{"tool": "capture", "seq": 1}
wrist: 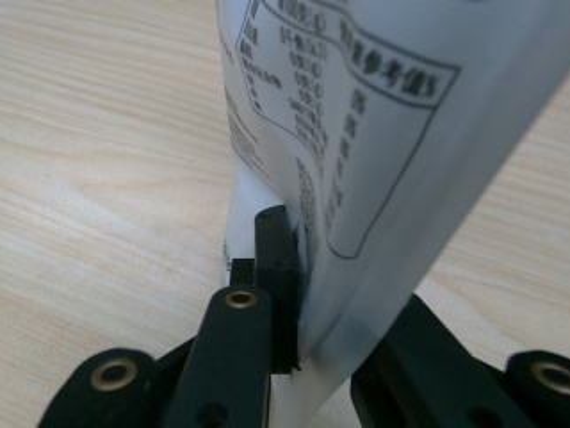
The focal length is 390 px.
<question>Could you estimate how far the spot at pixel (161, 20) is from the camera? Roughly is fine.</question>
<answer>~25 centimetres.</answer>
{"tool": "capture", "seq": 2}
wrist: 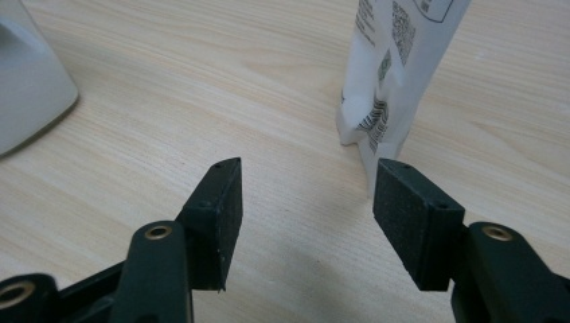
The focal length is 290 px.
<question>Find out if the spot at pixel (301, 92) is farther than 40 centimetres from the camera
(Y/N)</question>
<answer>N.</answer>
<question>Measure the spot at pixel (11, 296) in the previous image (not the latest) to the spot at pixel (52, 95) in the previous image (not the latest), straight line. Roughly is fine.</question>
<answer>~11 centimetres.</answer>
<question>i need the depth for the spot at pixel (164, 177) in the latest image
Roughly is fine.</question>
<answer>~15 centimetres.</answer>
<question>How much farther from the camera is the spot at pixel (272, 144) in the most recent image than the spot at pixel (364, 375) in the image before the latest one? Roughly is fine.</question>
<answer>10 centimetres.</answer>
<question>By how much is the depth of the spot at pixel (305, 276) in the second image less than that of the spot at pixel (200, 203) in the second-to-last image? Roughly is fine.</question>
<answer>5 centimetres.</answer>
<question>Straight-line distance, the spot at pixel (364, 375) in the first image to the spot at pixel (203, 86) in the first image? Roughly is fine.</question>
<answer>~19 centimetres.</answer>
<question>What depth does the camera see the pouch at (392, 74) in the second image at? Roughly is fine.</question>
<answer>~11 centimetres.</answer>
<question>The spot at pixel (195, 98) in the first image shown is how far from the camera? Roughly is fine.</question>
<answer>~21 centimetres.</answer>
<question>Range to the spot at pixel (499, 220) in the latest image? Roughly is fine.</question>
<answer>~15 centimetres.</answer>
